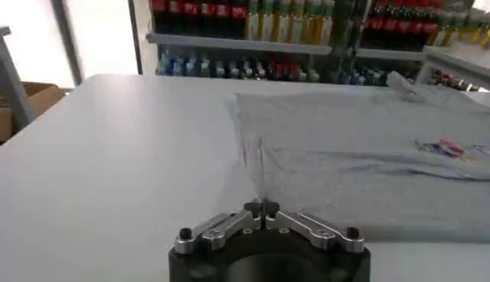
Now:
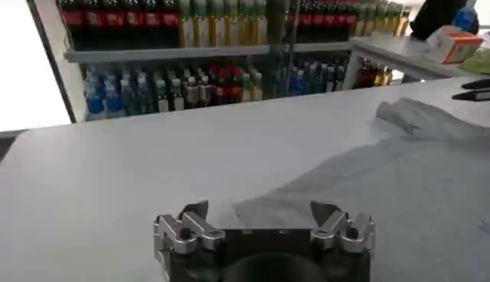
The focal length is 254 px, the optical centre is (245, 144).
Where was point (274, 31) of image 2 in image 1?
[337, 35]
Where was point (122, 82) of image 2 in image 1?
[188, 65]
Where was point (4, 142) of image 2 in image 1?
hidden
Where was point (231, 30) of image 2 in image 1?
[294, 28]
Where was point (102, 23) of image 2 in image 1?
[179, 11]
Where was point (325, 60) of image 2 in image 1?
[392, 70]
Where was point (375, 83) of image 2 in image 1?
hidden
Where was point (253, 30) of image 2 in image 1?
[317, 30]
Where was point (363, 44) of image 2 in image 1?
[437, 53]
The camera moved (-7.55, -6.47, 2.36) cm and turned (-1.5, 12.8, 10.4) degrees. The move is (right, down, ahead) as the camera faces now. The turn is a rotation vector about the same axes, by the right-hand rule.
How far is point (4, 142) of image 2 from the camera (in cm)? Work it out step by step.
Match in image 1: hidden, so can't triangulate
Depth ~ 151.3 cm
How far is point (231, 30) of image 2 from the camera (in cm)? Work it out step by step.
Match in image 1: (294, 28)
Lens distortion: small
Without the rotation = (294, 28) rotated by (1.5, -12.8, -10.4) degrees = (215, 19)
Disparity in x = 215 - 231 = -16 px
Pixels from centre = 215 - 245 = -30 px
Depth = (focal length * move right - pixels from centre * move ahead) / disparity = (254 * (-7.55) - (-30) * 2.36) / (-16) = (-1917.7 - (-70.8)) / (-16) = -1846.9 / (-16) = 115.4 cm
